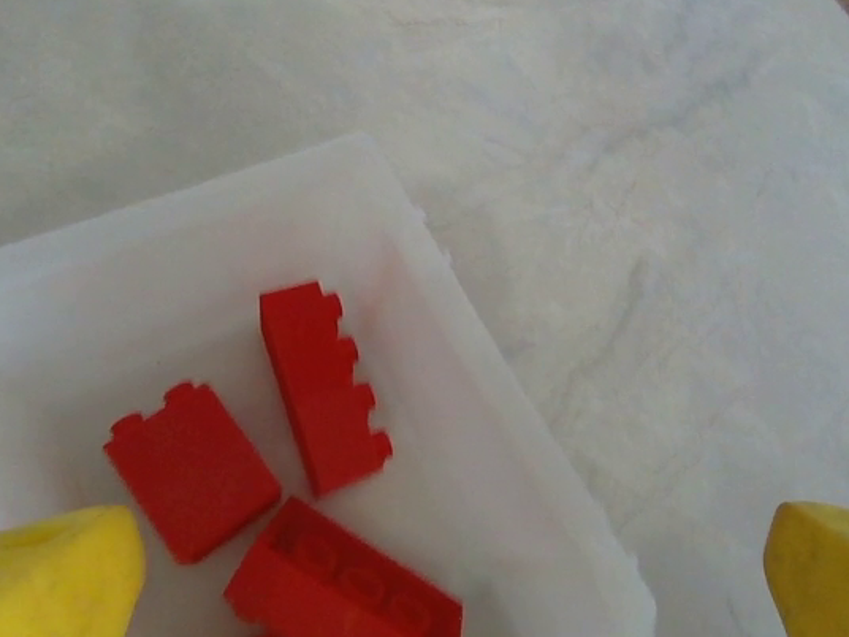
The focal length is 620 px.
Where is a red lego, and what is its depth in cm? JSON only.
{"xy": [194, 472], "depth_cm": 16.9}
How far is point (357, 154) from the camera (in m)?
0.168
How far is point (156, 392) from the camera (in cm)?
20.2
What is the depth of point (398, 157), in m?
0.264
